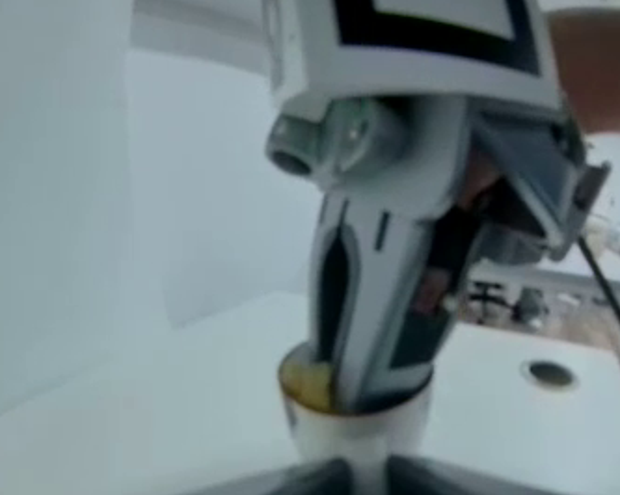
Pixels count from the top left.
<question>how far away is the point at (161, 196) from the camera in this shot</question>
<answer>Approximately 0.461 m.</answer>
<question>Depth of the point at (187, 265) minus depth of the cup at (362, 434)?</question>
<answer>Approximately 0.382 m.</answer>
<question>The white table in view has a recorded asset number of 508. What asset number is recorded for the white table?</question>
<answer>The white table's recorded asset number is 508.</answer>
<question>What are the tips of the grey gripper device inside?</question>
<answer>The white cup</answer>
<question>Tell me: the point at (127, 341) or the point at (401, 240), which is nearer the camera?</question>
<answer>The point at (401, 240).</answer>
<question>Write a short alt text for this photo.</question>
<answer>A grey and white gripper device reaches down into a cup on a white table.</answer>
<question>How much distance separates the camera from the point at (423, 159)?</question>
<answer>Approximately 0.082 m.</answer>
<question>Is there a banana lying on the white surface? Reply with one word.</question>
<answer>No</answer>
